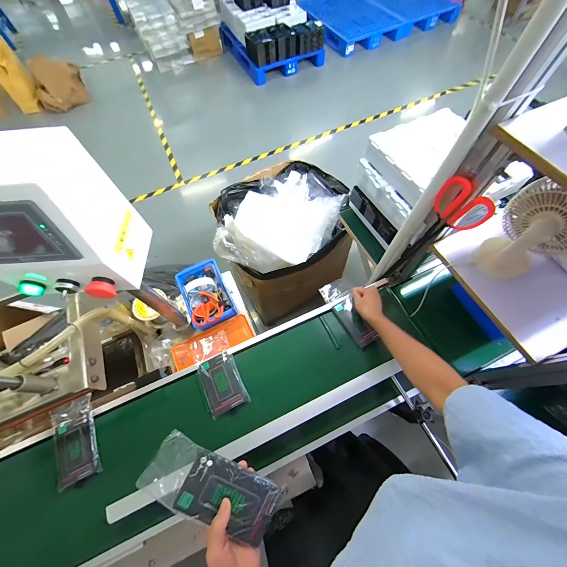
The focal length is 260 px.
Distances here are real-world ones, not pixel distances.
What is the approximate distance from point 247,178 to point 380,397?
106.4 centimetres

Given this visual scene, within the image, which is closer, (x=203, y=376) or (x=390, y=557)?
(x=390, y=557)

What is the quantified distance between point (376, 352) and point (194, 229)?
63.27 inches

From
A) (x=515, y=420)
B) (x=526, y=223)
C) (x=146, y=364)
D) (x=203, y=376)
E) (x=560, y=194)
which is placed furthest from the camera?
(x=146, y=364)

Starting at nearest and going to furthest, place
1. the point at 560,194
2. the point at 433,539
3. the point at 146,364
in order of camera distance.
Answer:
1. the point at 433,539
2. the point at 560,194
3. the point at 146,364

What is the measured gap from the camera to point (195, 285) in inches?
30.99

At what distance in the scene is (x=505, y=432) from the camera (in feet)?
0.970

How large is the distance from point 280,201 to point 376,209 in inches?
19.24

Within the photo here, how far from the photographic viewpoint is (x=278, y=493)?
0.372 m

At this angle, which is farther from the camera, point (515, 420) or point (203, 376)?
point (203, 376)

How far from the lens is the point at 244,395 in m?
0.620

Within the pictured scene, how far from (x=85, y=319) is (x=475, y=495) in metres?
0.675

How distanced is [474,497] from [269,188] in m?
1.181

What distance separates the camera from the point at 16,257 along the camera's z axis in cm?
32.6

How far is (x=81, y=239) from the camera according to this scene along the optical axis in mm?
322

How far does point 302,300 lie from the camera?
1.393 meters

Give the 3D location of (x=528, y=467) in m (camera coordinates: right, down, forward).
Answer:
(0.236, 0.177, 0.249)

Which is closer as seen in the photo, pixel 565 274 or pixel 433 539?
pixel 433 539

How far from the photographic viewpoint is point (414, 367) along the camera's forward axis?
0.503 m

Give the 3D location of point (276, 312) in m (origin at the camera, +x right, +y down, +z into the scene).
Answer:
(-0.041, 0.158, 1.412)

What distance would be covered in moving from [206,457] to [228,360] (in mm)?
304

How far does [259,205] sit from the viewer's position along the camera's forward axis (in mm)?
1126

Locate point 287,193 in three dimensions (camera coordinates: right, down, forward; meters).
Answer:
(0.020, -0.418, 1.196)
